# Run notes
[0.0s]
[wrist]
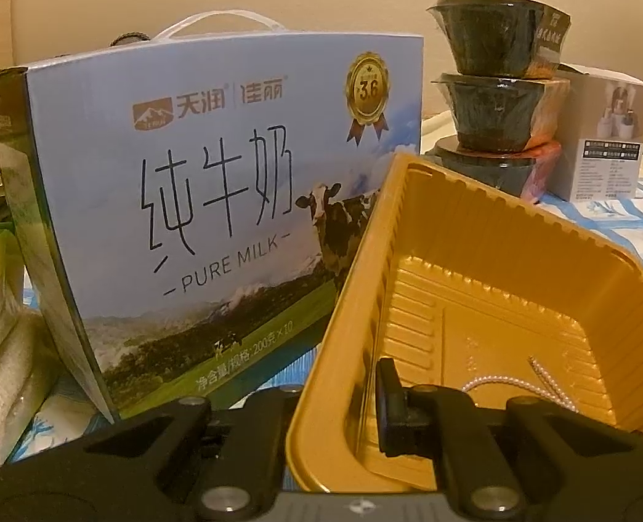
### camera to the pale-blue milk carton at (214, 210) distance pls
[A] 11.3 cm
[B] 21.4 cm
B

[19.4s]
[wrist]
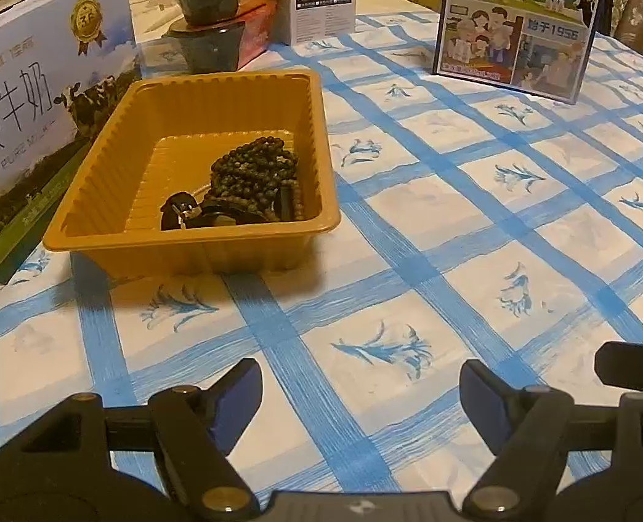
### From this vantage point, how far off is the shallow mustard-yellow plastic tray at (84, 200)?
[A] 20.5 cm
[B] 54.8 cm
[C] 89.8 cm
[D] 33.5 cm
D

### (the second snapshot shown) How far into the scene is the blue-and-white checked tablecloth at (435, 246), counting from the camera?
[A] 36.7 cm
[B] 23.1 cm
A

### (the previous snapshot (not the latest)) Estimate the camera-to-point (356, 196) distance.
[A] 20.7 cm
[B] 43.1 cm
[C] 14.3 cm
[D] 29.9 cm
D

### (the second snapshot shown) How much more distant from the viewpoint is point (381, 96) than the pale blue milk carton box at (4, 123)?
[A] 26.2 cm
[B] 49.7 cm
A

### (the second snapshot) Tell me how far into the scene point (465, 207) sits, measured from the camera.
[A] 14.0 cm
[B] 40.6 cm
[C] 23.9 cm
B

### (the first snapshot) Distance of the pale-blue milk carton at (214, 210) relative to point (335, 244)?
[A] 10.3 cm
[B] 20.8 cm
A

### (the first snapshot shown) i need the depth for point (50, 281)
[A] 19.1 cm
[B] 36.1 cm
A

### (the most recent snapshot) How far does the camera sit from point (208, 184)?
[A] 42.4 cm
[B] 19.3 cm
A

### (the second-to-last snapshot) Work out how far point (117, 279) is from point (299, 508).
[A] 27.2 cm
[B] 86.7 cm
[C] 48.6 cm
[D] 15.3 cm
D

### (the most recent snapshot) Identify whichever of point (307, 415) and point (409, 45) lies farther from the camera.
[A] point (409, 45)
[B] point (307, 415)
A

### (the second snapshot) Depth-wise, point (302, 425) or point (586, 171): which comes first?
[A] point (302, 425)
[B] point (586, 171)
A

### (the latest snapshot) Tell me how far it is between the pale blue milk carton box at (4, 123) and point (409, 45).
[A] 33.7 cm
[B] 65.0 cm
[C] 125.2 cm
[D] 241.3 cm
B

